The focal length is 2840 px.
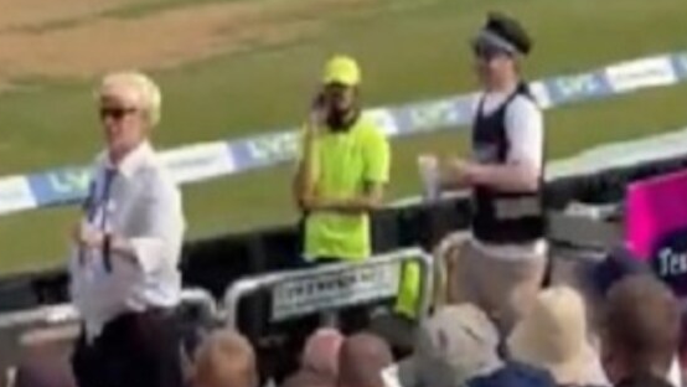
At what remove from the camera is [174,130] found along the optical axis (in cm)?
1691

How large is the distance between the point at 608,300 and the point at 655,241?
5486 mm

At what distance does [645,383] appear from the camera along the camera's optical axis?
21.3ft

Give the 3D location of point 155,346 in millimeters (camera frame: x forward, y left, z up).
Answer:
(9519, 629, -513)

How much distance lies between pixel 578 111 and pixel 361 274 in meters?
6.94

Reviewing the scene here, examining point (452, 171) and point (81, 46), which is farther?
point (81, 46)

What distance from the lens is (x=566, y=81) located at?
18.4 metres

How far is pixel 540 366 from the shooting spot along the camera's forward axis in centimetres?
679

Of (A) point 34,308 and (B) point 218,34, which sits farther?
(B) point 218,34

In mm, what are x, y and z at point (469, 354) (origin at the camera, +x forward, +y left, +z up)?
(6873, -304, -387)

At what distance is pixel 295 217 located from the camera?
14023mm

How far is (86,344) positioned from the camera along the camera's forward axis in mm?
9672

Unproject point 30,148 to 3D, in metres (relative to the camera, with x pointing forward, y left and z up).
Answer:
(16.18, 1.79, 0.26)

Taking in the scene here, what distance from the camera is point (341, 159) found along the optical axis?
11.3m

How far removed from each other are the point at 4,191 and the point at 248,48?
4.59 metres

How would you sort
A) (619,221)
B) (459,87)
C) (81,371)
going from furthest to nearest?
(459,87)
(619,221)
(81,371)

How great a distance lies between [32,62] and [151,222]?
9.19 m

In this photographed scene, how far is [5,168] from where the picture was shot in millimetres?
15699

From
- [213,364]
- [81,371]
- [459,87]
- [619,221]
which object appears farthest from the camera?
[459,87]

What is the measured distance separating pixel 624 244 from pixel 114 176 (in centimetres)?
319

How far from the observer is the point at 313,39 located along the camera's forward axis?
1952cm

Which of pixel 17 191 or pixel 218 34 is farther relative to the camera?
pixel 218 34

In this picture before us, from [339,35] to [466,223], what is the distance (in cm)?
737
